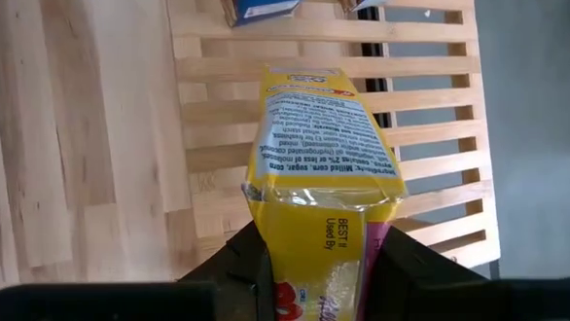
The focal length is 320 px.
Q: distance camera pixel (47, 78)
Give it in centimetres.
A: about 30.1 cm
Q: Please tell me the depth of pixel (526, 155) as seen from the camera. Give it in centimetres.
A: about 180.1 cm
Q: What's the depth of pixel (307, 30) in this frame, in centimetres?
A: about 21.0 cm
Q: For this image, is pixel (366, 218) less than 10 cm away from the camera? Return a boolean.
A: true
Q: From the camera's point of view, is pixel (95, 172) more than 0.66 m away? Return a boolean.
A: false
